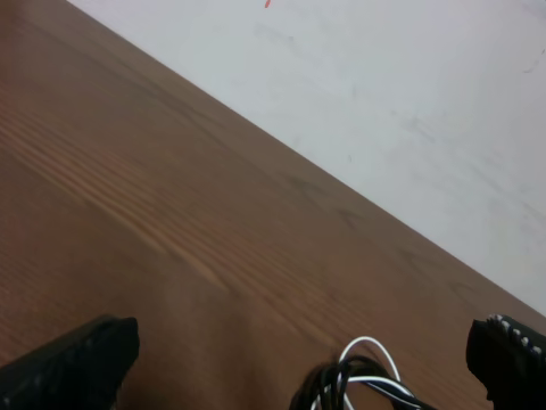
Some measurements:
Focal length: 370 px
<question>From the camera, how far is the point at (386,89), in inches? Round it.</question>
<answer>Around 20in.</answer>
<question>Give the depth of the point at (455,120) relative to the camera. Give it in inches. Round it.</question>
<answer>Around 20in.</answer>
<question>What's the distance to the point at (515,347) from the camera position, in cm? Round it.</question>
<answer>Around 8cm.</answer>
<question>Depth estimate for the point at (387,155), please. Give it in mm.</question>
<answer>Around 561mm.</answer>
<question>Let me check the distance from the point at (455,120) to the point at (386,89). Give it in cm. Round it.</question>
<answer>Around 11cm.</answer>
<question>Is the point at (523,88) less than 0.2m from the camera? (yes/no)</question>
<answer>No.</answer>
